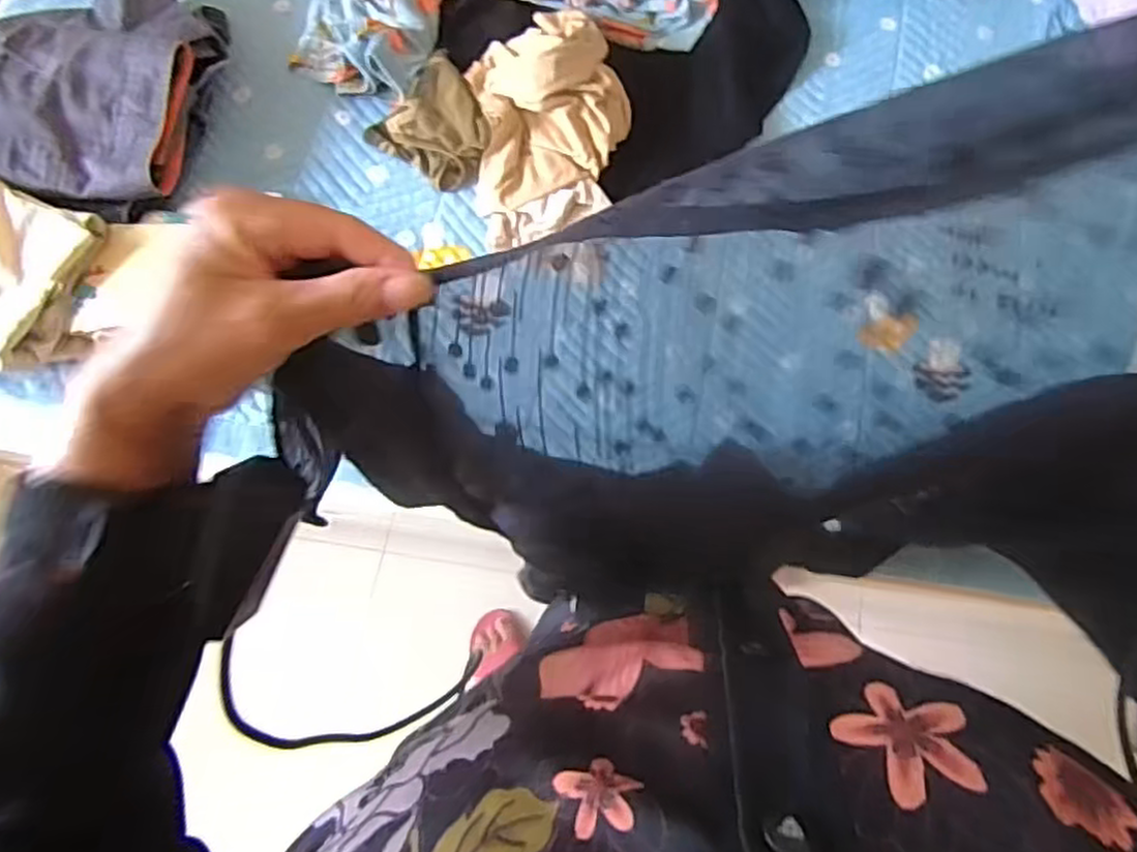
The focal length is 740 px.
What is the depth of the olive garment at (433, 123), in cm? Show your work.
Edge pixels: (456, 68), (381, 151)
True size: about 14.7 cm
Size in pixels = sqrt((456 - 381)^2 + (151 - 68)^2) = 112 px
Depth = focal length * true size / size in pixels = 740 * 14.7 / 112 = 97.1 cm
